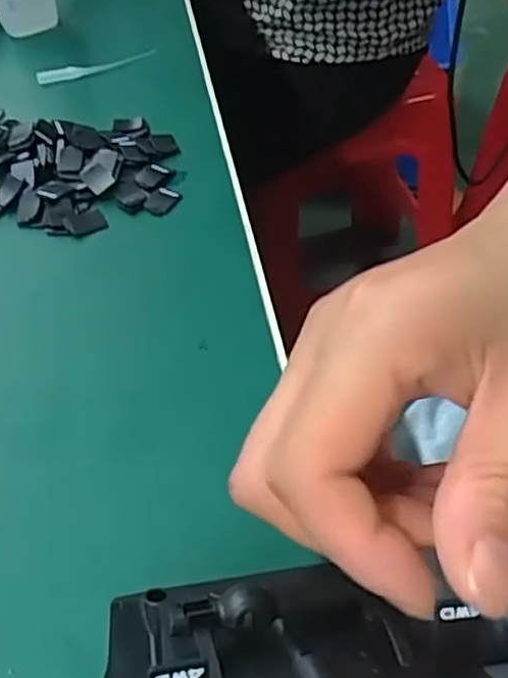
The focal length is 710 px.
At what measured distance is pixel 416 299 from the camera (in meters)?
0.144

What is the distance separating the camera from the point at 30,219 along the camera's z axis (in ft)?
0.963

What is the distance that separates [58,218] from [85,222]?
0.011 m

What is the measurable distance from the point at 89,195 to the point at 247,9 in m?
0.578

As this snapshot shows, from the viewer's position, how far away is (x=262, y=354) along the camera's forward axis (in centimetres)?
24.1

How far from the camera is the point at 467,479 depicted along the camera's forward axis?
13.9 cm

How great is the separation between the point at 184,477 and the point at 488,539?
9.8 centimetres

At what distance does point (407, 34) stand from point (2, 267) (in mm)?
646

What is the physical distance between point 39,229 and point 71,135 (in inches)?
2.29

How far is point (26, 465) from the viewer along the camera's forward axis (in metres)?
0.217

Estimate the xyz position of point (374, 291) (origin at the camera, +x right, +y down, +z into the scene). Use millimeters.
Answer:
(25, -10, 148)

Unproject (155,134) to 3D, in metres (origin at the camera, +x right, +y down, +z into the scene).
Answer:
(-0.047, -0.097, 0.336)

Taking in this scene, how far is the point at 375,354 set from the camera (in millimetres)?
142

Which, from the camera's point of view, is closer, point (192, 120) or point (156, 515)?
point (156, 515)

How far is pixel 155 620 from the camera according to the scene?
0.163 m

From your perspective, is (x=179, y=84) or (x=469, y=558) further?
(x=179, y=84)

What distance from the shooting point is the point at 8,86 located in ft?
1.270

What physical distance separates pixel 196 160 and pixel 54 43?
0.506 feet

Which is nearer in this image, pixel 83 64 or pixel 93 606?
pixel 93 606

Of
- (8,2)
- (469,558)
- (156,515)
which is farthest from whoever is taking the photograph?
(8,2)

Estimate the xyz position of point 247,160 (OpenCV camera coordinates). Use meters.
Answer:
(-0.010, -0.251, 1.004)

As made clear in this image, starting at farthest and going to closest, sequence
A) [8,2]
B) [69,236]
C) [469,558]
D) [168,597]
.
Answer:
[8,2] → [69,236] → [168,597] → [469,558]

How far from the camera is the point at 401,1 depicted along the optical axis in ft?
2.487
